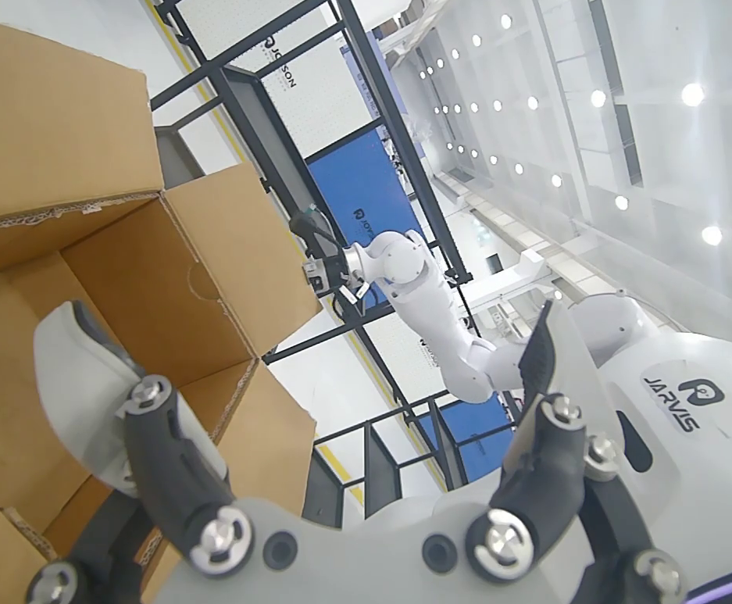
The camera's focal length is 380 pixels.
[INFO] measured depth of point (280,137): 1.1m
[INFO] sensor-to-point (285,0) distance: 2.5m
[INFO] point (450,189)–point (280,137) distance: 6.0m
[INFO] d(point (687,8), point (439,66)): 3.7m
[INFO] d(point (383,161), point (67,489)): 3.0m
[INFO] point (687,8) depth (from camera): 3.5m
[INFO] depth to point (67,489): 0.3m
